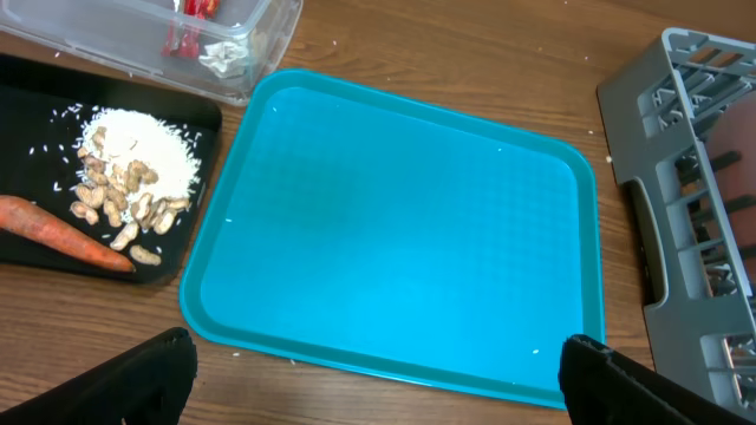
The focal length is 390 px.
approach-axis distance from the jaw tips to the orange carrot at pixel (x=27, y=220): 200 mm
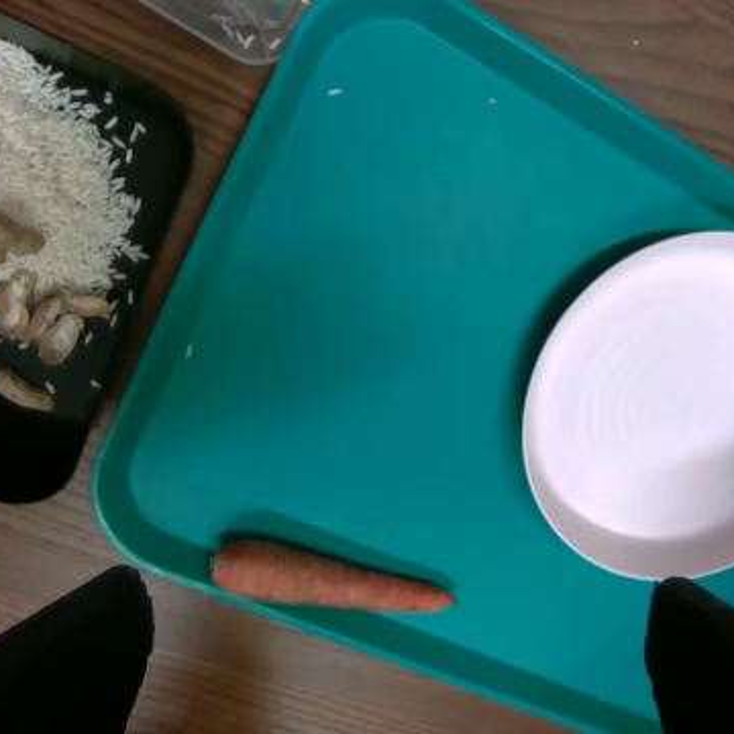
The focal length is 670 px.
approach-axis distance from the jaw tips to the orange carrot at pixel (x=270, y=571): 181 mm
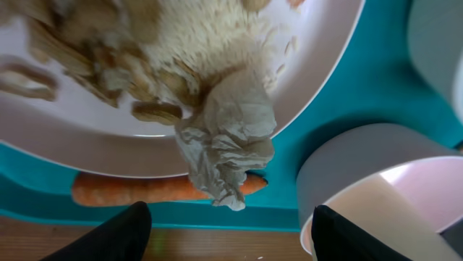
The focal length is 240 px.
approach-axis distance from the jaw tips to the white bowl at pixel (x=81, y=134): 47 mm
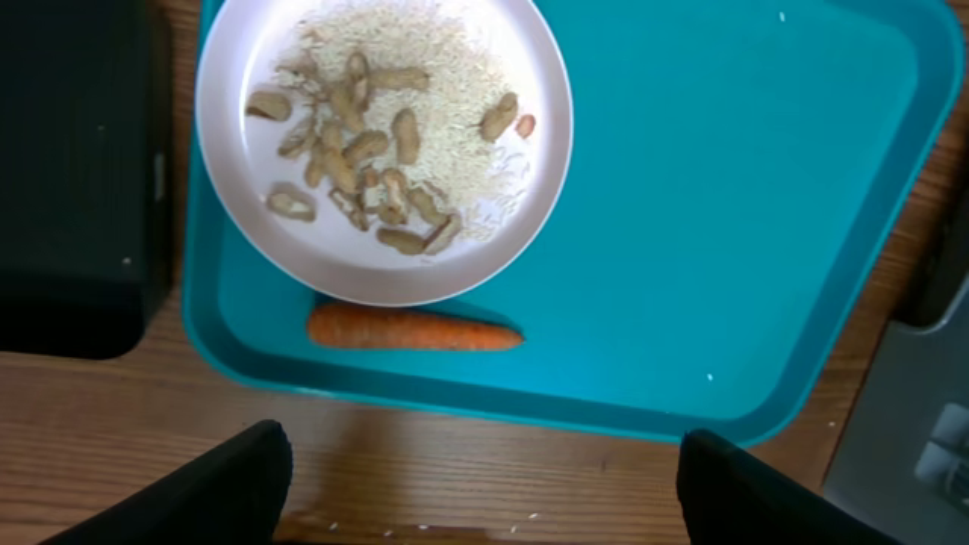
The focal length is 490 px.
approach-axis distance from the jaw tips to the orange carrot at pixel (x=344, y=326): 163 mm
